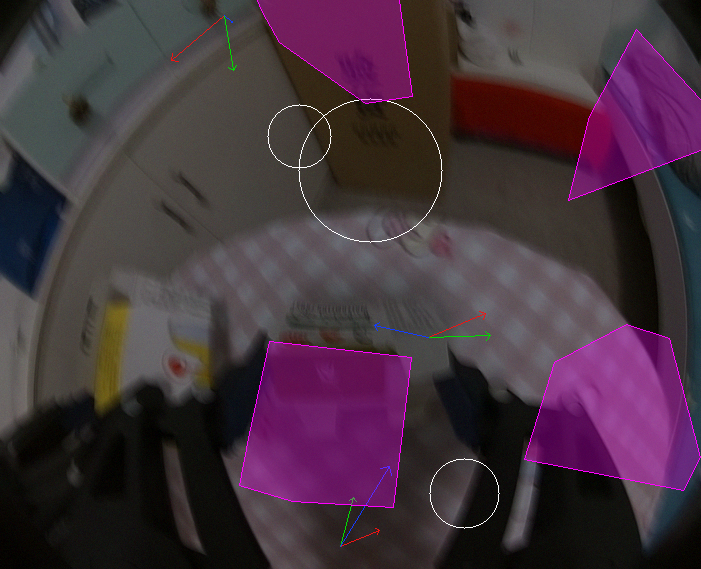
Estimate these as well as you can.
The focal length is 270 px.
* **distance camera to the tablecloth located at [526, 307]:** 13.1 cm
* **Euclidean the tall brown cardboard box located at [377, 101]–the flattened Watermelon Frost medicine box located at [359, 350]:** 76.7 cm
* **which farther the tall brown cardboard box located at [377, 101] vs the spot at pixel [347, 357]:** the tall brown cardboard box located at [377, 101]
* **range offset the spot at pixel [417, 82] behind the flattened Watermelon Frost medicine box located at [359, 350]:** 47.7 cm
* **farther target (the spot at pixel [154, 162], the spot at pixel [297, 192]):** the spot at pixel [297, 192]
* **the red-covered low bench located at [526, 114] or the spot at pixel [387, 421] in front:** the spot at pixel [387, 421]
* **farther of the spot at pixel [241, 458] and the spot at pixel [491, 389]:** the spot at pixel [241, 458]
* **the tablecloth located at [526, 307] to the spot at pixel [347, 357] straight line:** 10.7 cm
